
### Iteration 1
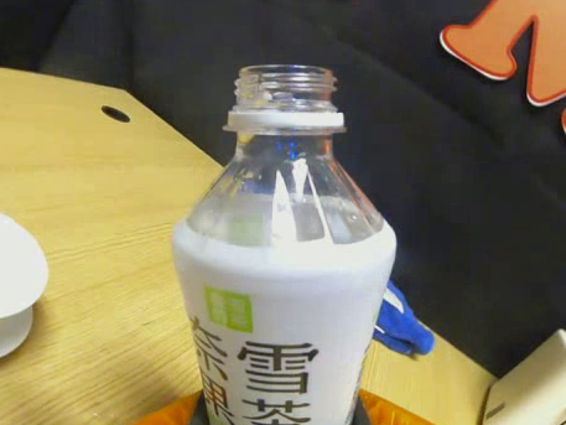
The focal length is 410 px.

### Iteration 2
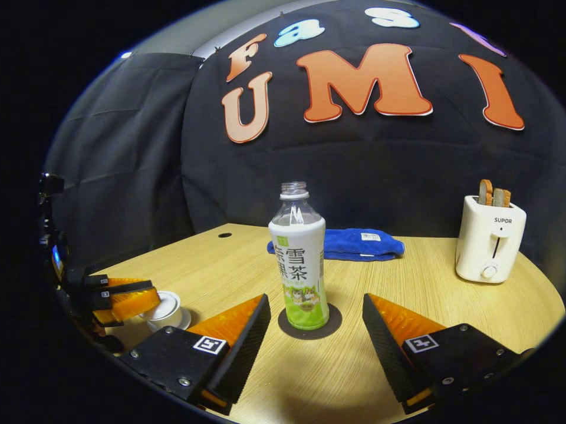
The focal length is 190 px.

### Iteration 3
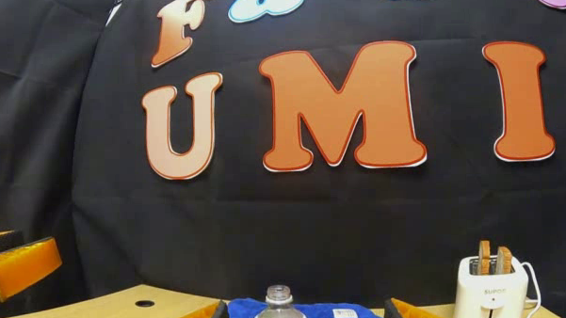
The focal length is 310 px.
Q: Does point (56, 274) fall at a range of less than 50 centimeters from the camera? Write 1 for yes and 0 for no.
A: 0
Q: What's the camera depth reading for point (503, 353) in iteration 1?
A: 49.4 centimeters.
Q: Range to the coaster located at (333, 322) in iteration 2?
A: 19.9 centimeters.
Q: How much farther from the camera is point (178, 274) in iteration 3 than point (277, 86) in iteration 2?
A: 23.9 centimeters.
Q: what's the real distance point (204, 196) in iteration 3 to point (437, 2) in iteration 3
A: 79.5 centimeters.
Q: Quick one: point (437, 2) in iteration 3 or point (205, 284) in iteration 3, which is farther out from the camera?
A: Point (205, 284) in iteration 3.
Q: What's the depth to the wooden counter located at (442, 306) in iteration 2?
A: 16.3 centimeters.
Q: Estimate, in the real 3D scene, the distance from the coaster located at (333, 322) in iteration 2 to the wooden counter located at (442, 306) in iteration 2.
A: 16.5 centimeters.
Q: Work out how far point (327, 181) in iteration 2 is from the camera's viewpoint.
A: 50.8 centimeters.
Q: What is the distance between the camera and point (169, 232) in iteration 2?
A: 86.5 centimeters.
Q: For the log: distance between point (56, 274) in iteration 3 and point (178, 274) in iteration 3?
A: 47.4 centimeters.
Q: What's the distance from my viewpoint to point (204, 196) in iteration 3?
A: 73.8 centimeters.
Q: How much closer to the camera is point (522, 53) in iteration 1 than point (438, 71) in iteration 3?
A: 13.1 centimeters.
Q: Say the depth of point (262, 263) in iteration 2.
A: 40.7 centimeters.
